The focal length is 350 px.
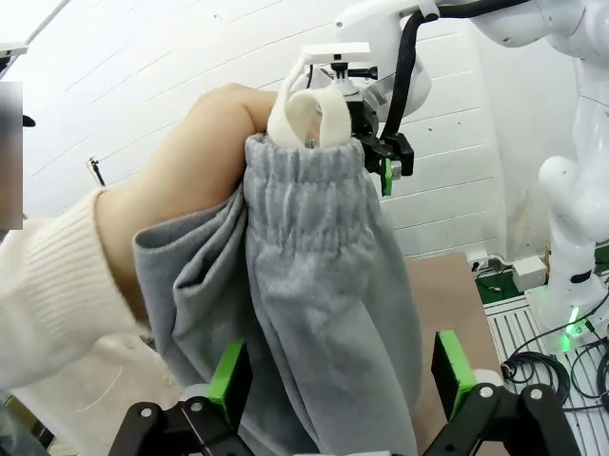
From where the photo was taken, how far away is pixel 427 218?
1.82 meters

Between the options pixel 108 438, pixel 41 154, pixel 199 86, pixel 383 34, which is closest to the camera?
pixel 383 34

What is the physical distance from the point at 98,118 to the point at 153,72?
1.781 ft

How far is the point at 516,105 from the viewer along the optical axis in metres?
1.42

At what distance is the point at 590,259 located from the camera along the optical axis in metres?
0.56

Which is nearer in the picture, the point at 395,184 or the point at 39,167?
the point at 395,184

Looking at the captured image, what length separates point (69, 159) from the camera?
2.08 meters

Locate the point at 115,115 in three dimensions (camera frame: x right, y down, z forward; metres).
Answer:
(-1.181, -0.743, 1.856)

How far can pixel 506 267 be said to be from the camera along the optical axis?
167.4 cm

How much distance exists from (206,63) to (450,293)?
1629mm

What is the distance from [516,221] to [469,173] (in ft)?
1.35

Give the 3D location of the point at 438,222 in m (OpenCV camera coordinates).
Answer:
(0.752, -0.059, 1.821)

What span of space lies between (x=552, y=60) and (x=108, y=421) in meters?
2.14

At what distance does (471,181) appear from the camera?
5.463 ft

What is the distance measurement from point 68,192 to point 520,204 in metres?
3.10

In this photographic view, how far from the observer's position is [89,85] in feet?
5.81

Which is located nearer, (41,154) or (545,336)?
(545,336)

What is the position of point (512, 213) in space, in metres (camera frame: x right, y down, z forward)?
(1.163, -0.112, 1.671)

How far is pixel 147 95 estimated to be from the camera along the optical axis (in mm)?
1769

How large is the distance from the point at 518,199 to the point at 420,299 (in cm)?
128.9

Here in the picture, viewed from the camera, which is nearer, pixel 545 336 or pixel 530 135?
pixel 545 336

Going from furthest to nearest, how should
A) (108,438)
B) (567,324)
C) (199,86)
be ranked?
(199,86) > (567,324) > (108,438)

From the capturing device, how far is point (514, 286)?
150.6 centimetres
